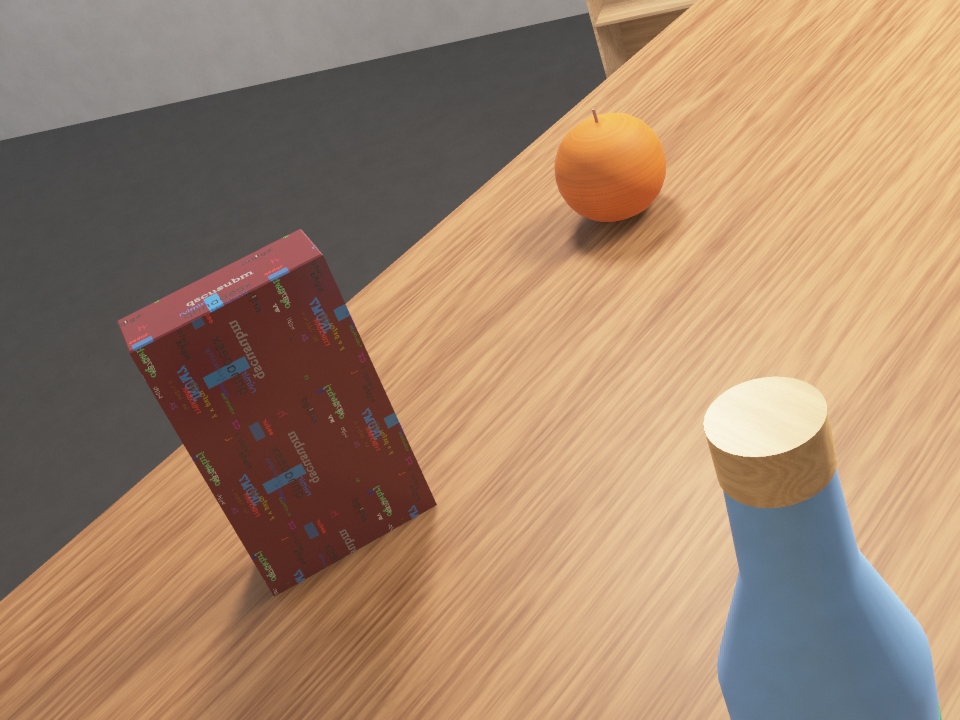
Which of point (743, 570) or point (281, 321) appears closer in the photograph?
point (743, 570)

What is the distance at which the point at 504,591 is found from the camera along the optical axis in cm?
60.1

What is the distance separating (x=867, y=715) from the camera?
1.040 ft

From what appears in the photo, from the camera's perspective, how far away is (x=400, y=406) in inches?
29.96

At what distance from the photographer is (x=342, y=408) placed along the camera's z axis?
2.031ft

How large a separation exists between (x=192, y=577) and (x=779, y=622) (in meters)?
0.451

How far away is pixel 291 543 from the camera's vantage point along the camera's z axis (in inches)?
25.26

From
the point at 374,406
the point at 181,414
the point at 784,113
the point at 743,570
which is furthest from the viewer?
the point at 784,113

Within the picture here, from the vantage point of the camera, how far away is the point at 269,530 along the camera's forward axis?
2.074ft

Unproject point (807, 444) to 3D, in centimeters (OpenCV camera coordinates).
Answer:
(7.7, 2.0, 28.2)

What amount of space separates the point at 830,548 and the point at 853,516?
0.284 meters

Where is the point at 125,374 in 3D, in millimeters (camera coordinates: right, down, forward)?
(-781, 32, 2628)

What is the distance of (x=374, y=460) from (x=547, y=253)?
27.4cm

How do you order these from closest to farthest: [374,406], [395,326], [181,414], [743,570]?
[743,570], [181,414], [374,406], [395,326]

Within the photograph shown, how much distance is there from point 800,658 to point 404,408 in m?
0.465

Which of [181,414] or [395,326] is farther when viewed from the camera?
[395,326]

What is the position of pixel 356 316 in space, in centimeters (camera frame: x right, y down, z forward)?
(-9.0, -3.2, 87.1)

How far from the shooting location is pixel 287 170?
129.00 inches

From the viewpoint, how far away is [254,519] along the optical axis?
62.6cm

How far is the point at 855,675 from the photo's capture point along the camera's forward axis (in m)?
0.314

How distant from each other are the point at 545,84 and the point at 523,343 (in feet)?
8.296

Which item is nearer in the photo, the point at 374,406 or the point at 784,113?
the point at 374,406

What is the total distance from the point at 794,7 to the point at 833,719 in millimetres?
877
